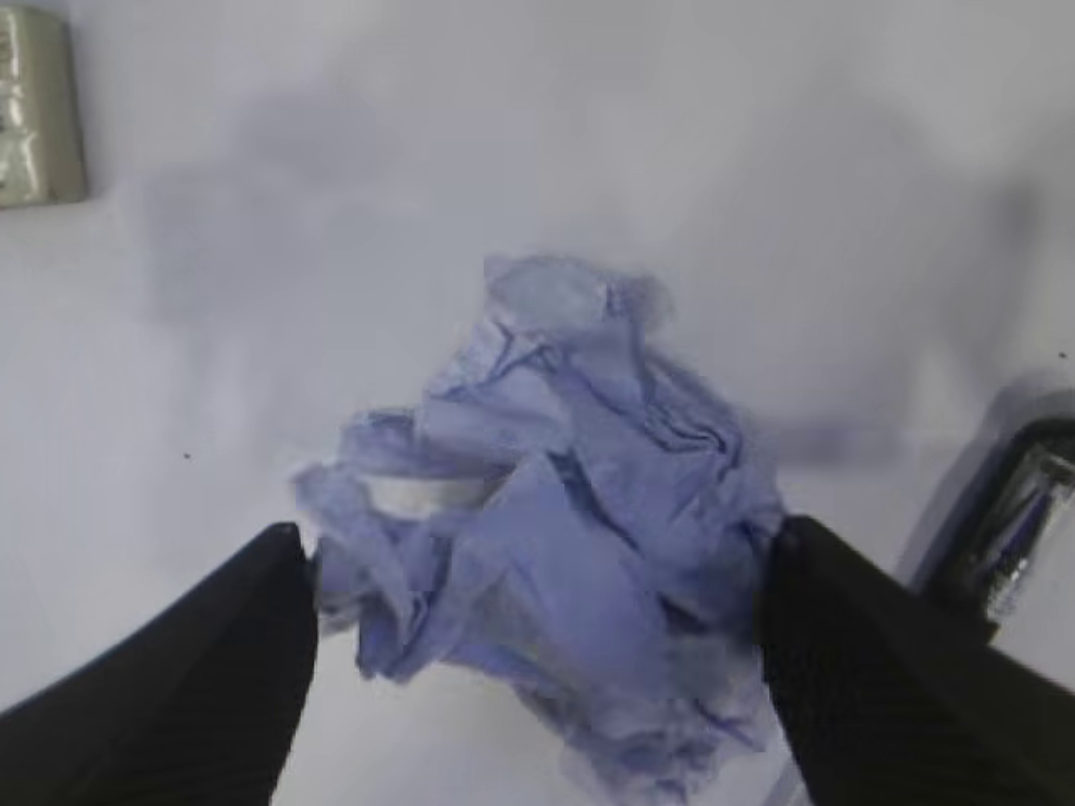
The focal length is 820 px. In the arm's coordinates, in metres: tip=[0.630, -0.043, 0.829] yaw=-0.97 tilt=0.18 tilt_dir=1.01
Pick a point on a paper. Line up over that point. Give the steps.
Paper: at (571, 506)
Going straight down, the gripper lands at: (532, 544)
Error right in the picture: about 0.006 m
Error up in the picture: about 0.009 m
Picture right, in the arm's axes = (cos(yaw), sin(yaw)) = (cos(-0.97), sin(-0.97)) = (0.565, -0.825)
Picture up, in the arm's axes = (-sin(yaw), cos(yaw)) = (0.825, 0.565)
Move = error right * picture right + error up * picture up = 0.006 * (0.565, -0.825) + 0.009 * (0.825, 0.565) = (0.011, 0.000) m
Target = tip + move = (0.630, -0.043) + (0.011, 0.000) = (0.641, -0.043) m
Length of the move = sqrt(0.011^2 + 0.000^2) = 0.011 m
Lined up before moving (within 0.02 m)? 0.011 < 0.02, so yes
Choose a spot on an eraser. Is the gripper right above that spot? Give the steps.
Eraser: at (34, 109)
Going straight down, the gripper lands at: (532, 544)
Error right in the picture: about -0.083 m
Error up in the picture: about 0.062 m
Picture right, in the arm's axes = (cos(yaw), sin(yaw)) = (cos(-0.97), sin(-0.97)) = (0.565, -0.825)
Picture up, in the arm's axes = (-sin(yaw), cos(yaw)) = (0.825, 0.565)
Move = error right * picture right + error up * picture up = -0.083 * (0.565, -0.825) + 0.062 * (0.825, 0.565) = (0.004, 0.104) m
Target = tip + move = (0.630, -0.043) + (0.004, 0.104) = (0.634, 0.061) m
Length of the move = sqrt(0.004^2 + 0.104^2) = 0.104 m
Lined up (within 0.02 m)? 0.104 >= 0.02, so no
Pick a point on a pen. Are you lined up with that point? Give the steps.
Pen: at (1008, 523)
Going straight down, the gripper lands at: (532, 544)
Error right in the picture: about 0.080 m
Error up in the picture: about -0.005 m (measured parallel to the ground, though from here the point appears above the landing spot)
Picture right, in the arm's axes = (cos(yaw), sin(yaw)) = (cos(-0.97), sin(-0.97)) = (0.565, -0.825)
Picture up, in the arm's axes = (-sin(yaw), cos(yaw)) = (0.825, 0.565)
Move = error right * picture right + error up * picture up = 0.080 * (0.565, -0.825) + (-0.005) * (0.825, 0.565) = (0.041, -0.069) m
Target = tip + move = (0.630, -0.043) + (0.041, -0.069) = (0.671, -0.112) m
Length of the move = sqrt(0.041^2 + (-0.069)^2) = 0.080 m
Lined up (within 0.02 m)? 0.080 >= 0.02, so no
